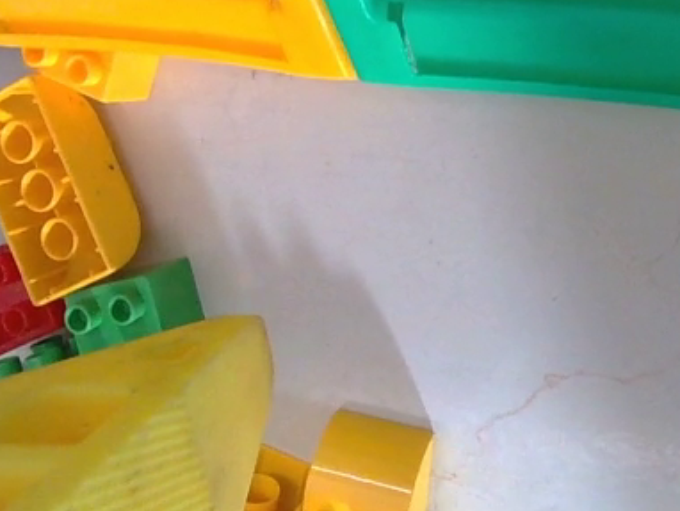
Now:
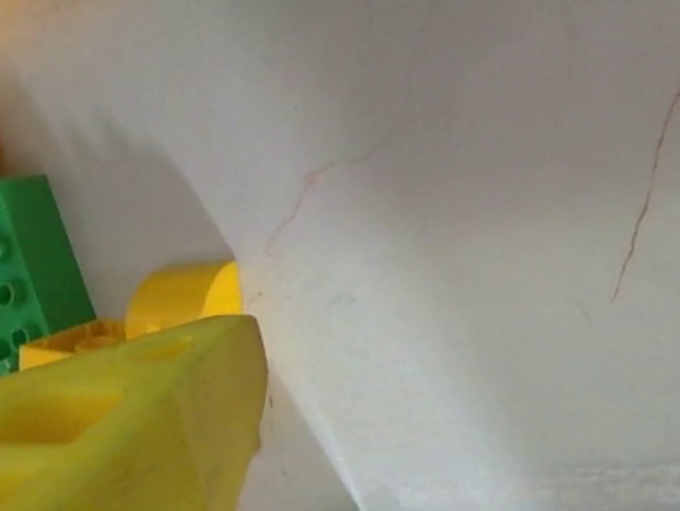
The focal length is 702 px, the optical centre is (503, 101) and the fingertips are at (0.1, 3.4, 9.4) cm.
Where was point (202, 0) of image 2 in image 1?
[457, 137]
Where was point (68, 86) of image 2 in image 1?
[250, 169]
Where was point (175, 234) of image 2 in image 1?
[361, 379]
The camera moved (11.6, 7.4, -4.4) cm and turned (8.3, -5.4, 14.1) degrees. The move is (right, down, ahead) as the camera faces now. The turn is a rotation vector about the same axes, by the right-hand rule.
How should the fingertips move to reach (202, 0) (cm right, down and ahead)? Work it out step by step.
Same point in image 1: (457, 137)
Lens distortion: small
Without the rotation = (457, 137) rotated by (-8.3, 5.4, -14.1) degrees = (545, 242)
Shift in x = 545 - 202 = 343 px
Pixels from centre = 545 - 503 = 42 px
Depth = (focal length * move right - pixels from centre * move ahead) / shift = (702 * 11.6 - 42 * (-4.4)) / 343 = (8143.2 - (-184.8)) / 343 = 8328 / 343 = 24.3 cm
Right of the camera = (x - centre x) * depth / focal length = (202 - 503) * 24.3 / 702 = -10.4 cm
Down from the camera = (y - centre y) * depth / focal length = (0 - 101) * 24.3 / 702 = -3.5 cm
From the fingertips = (right, down, depth) - fingertips = (-10.4, -3.5, 24.3) - (0.1, 3.4, 9.4) = (-10.5, -6.9, 14.9) cm
Between the fingers? no
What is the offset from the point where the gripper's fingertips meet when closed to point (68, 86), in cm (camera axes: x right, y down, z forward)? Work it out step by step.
Same point in image 1: (250, 169)
Lens distortion: small
Without the rotation = (250, 169) rotated by (-8.3, 5.4, -14.1) degrees = (352, 322)
Shift in x = 352 - 68 = 284 px
Pixels from centre = 352 - 503 = -151 px
Depth = (focal length * move right - pixels from centre * move ahead) / shift = (702 * 11.6 - (-151) * (-4.4)) / 284 = (8143.2 - 664.4) / 284 = 7478.8 / 284 = 26.3 cm
Right of the camera ≈ -16.5 cm
Down from the camera ≈ -0.6 cm
From the fingertips = (right, down, depth) - fingertips = (-16.5, -0.6, 26.3) - (0.1, 3.4, 9.4) = (-16.6, -4.0, 16.9) cm
Between the fingers? no
